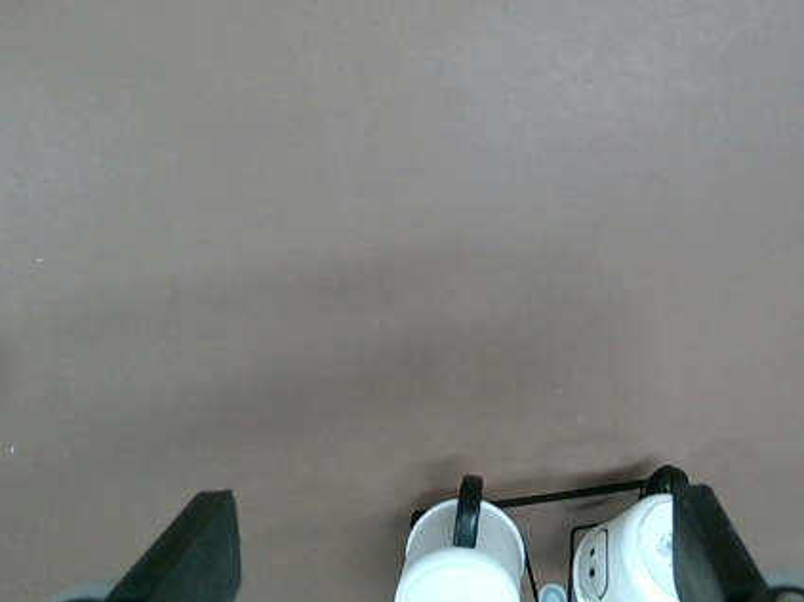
In the pointing direction, the distance still to close between the jaws and the cup at (460, 581) is 12 inches.
In end-effector coordinates, the vertical delta from the gripper's pointing axis to the cup at (460, 581) is 8 inches down.
